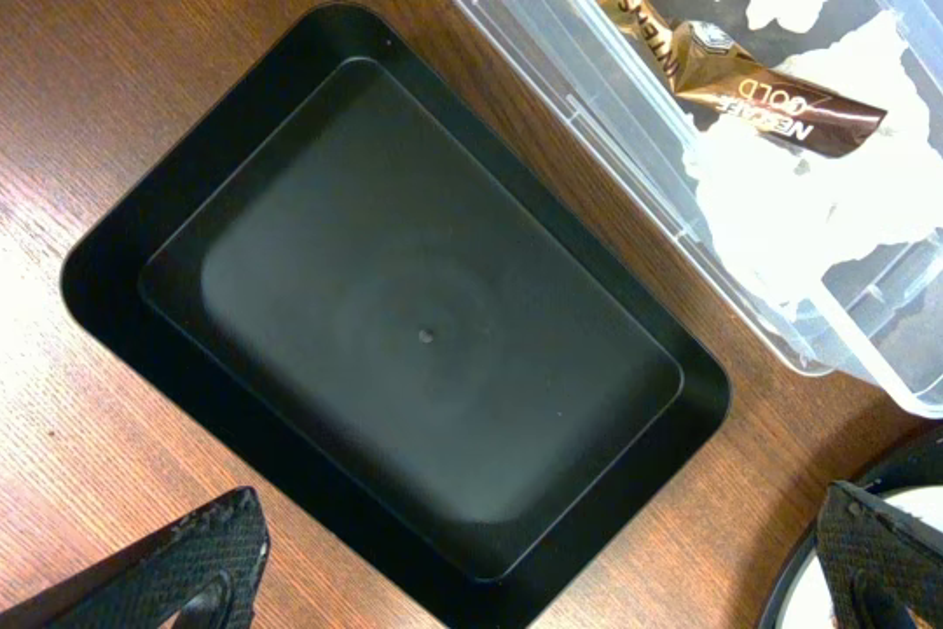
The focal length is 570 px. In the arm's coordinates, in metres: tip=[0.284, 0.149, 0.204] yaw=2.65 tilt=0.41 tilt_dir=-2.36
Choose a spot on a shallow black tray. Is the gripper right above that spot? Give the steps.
Shallow black tray: at (341, 278)
Where the gripper would land: (494, 352)
Gap right in the image ≈ -0.078 m
Gap up in the image ≈ 0.039 m
Image right, in the arm's axes = (cos(yaw), sin(yaw)) = (cos(2.65), sin(2.65)) = (-0.882, 0.472)
Image up, in the arm's axes = (-sin(yaw), cos(yaw)) = (-0.472, -0.882)
Move = gap right * image right + gap up * image up = -0.078 * (-0.882, 0.472) + 0.039 * (-0.472, -0.882) = (0.050, -0.071) m
New position = tip + move = (0.284, 0.149) + (0.050, -0.071) = (0.334, 0.078) m
Length of the move = sqrt(0.050^2 + (-0.071)^2) = 0.087 m
Lined up (within 0.02 m)? 0.087 >= 0.02, so no
